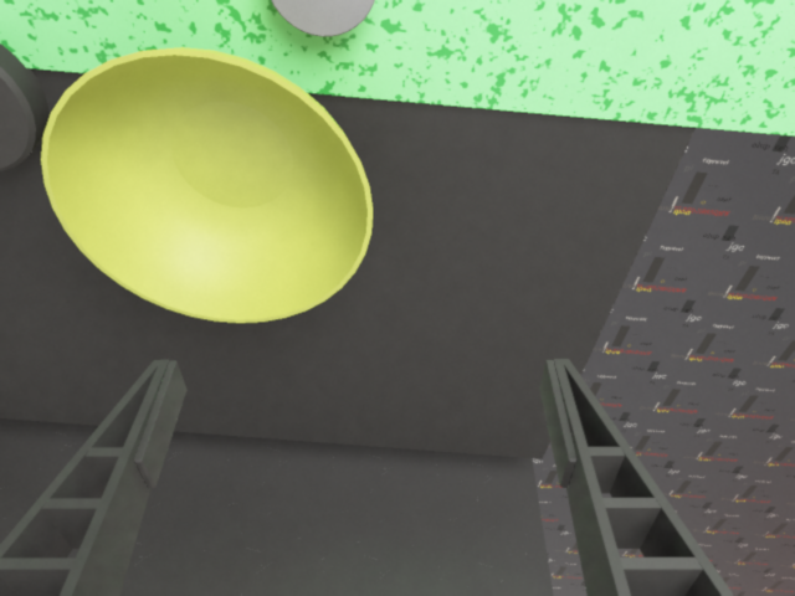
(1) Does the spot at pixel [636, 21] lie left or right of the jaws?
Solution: Right.
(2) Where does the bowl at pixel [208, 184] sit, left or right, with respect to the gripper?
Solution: Left.
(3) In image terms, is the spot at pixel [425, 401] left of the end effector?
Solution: No.
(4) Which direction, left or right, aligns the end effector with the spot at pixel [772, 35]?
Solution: Right.
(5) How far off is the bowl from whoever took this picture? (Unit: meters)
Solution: 0.429 m.
